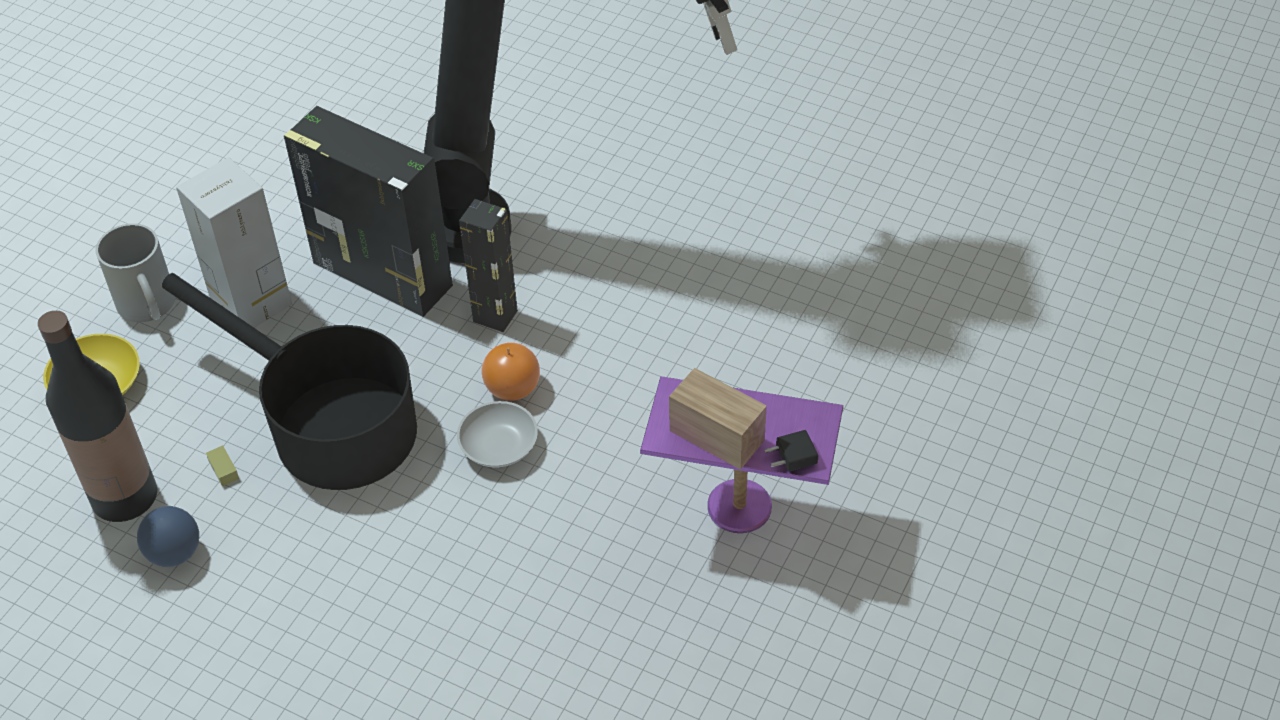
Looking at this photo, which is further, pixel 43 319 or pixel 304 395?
pixel 304 395

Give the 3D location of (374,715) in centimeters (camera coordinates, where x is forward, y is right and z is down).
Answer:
(186.1, -27.5, 36.8)

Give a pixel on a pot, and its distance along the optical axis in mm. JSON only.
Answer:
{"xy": [327, 396], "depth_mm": 2129}

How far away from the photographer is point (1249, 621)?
75.28 inches

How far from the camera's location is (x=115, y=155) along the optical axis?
240.8 cm

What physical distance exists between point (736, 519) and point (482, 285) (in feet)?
1.383

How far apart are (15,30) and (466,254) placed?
907 millimetres

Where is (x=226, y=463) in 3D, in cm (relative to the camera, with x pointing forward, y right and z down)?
(205.3, -47.3, 11.8)

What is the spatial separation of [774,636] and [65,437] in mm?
784

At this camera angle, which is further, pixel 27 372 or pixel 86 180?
pixel 86 180

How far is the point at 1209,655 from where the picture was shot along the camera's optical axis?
1.887 m

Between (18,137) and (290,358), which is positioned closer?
(290,358)

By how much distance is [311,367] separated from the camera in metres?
2.113

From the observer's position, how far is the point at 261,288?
217.2 centimetres

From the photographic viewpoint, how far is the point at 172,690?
188.4 centimetres

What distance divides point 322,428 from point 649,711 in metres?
0.532

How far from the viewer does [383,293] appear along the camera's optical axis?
87.60 inches

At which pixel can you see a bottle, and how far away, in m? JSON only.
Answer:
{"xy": [95, 427], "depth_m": 1.896}

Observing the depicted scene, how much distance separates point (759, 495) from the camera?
2.020m
